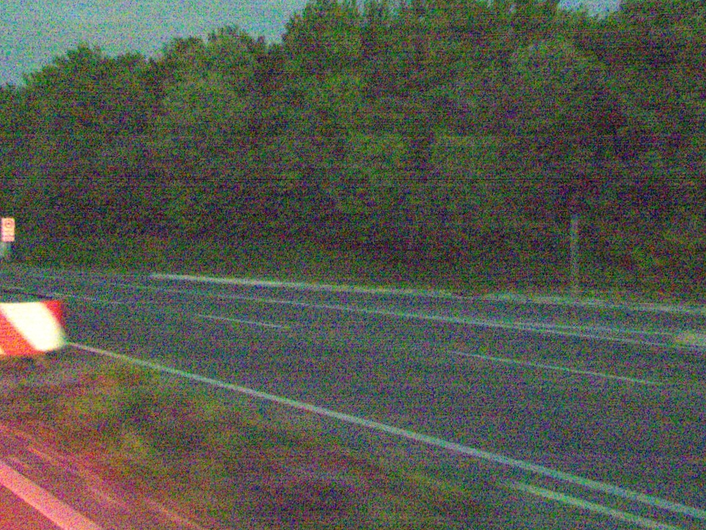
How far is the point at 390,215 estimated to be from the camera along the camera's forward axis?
25.4 metres

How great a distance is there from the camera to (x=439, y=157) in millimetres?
25333

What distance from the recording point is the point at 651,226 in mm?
23172

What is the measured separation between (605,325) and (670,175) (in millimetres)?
10045

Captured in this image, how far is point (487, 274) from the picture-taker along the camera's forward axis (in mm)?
23488

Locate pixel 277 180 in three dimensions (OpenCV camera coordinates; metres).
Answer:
(-3.42, -3.75, 28.10)

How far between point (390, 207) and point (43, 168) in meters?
32.6

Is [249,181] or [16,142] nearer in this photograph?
[249,181]

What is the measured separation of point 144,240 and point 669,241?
28903mm

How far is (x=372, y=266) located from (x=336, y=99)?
8374mm

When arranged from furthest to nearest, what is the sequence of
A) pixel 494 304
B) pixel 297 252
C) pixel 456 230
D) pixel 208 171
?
1. pixel 208 171
2. pixel 297 252
3. pixel 456 230
4. pixel 494 304

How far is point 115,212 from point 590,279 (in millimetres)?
29456

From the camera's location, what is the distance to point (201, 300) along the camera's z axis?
53.4 feet

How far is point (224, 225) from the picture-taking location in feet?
106

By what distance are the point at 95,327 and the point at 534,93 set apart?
2398cm

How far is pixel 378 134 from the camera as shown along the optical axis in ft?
93.3

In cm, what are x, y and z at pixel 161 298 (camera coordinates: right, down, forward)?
(-510, 85, 1651)

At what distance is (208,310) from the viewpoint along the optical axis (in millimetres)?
13701

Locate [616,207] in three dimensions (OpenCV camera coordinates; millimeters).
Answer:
(10121, -2151, 23775)

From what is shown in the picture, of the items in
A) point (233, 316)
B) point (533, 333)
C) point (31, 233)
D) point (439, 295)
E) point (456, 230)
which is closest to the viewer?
point (533, 333)

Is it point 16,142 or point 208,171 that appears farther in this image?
point 16,142

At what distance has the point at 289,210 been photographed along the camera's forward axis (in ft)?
94.5

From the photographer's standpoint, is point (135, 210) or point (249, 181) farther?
point (135, 210)
